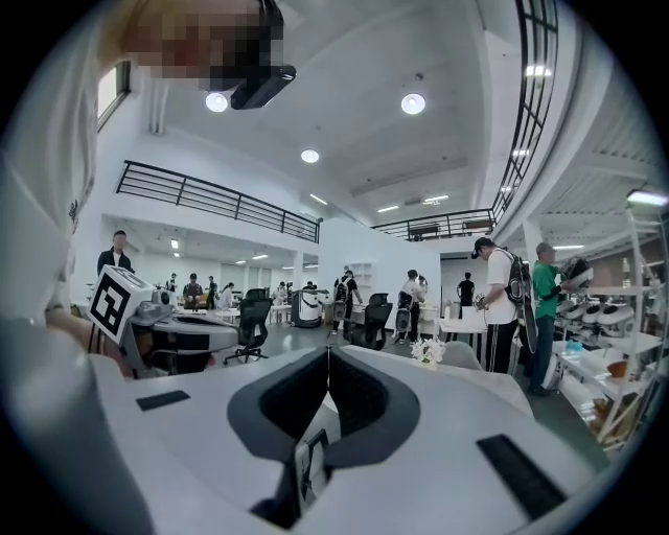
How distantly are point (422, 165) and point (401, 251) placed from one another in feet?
13.539

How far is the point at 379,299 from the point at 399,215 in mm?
8008

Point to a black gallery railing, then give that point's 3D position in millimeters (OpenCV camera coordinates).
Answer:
(209, 193), at (-3099, -1950, 3223)

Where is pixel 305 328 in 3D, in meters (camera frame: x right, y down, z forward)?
(-0.717, 1.697, 4.356)

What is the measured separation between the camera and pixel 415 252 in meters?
3.720

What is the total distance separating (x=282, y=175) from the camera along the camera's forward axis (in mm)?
5080

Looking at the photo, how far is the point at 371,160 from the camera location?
5.160m

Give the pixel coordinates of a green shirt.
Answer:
[545,304]

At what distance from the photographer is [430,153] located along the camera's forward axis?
4309 mm

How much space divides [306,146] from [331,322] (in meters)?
5.864

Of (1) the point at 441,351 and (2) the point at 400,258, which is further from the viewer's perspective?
(2) the point at 400,258

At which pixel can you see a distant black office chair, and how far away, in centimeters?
(251,319), 198.7 centimeters

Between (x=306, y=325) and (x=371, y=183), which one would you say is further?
(x=371, y=183)

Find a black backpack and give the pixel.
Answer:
(515, 280)

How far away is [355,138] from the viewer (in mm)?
4235

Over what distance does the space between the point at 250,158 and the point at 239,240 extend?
2.828m

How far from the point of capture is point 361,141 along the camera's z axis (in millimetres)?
4346

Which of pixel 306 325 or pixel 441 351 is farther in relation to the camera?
pixel 306 325

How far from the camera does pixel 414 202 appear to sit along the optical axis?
723.4cm

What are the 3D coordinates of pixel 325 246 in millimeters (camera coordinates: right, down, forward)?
(-177, -826, 5428)

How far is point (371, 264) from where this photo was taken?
4.303m
